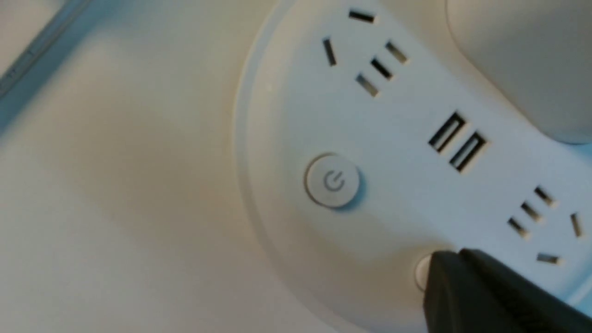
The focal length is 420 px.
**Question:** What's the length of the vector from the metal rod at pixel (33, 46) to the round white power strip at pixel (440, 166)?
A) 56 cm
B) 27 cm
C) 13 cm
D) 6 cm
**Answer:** C)

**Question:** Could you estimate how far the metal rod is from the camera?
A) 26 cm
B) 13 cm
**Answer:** B)

